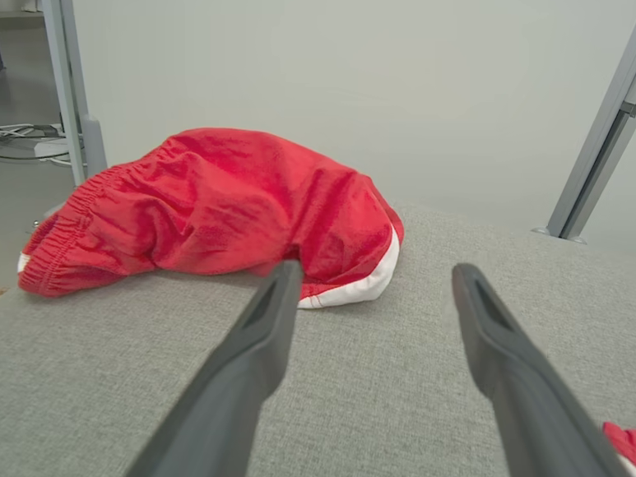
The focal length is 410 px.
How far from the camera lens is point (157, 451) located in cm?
6.6

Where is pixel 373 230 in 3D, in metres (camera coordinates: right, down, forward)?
(0.035, -0.005, 0.255)

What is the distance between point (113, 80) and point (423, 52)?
0.63m

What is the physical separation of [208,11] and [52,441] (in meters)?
0.74

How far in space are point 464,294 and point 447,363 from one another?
0.566ft

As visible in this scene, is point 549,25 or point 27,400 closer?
point 27,400

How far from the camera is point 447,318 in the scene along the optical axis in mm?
277

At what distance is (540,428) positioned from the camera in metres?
0.06

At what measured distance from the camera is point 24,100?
5.774ft

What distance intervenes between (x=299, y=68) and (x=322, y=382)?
644 millimetres

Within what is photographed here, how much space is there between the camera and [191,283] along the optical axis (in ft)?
0.99

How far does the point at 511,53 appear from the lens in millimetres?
604

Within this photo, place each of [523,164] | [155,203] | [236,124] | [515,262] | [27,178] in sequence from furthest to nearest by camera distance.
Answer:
[27,178], [236,124], [523,164], [515,262], [155,203]

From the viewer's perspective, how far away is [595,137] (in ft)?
2.01

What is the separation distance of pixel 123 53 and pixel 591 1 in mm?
838

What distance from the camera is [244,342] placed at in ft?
0.28

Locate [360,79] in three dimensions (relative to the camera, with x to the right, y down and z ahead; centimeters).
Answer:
(7.6, -27.9, 71.3)

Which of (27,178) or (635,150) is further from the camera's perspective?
(27,178)

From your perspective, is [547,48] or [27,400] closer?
[27,400]

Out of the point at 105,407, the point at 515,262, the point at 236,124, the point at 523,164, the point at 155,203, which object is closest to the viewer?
the point at 105,407

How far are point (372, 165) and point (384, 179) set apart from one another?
1.43 inches

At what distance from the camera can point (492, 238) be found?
0.40 m

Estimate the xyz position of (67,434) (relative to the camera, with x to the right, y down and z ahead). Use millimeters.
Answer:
(-117, 93, 205)
